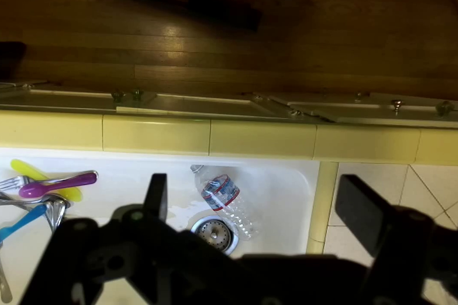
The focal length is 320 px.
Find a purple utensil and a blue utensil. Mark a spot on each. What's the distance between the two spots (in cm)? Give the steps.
Purple utensil: at (34, 190), depth: about 65.5 cm
Blue utensil: at (3, 233), depth: about 68.9 cm
Gap in the image plane: about 12.9 cm
Depth gap = 68.9 - 65.5 = 3.4 cm
Distance = sqrt(gap in the image plane^2 + depth gap^2) = sqrt(12.9^2 + 3.4^2) = 13.3 cm
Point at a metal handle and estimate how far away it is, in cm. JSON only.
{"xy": [3, 284], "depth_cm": 72.1}
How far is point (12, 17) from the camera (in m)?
1.290
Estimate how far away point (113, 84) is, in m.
1.350
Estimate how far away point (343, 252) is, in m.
0.669
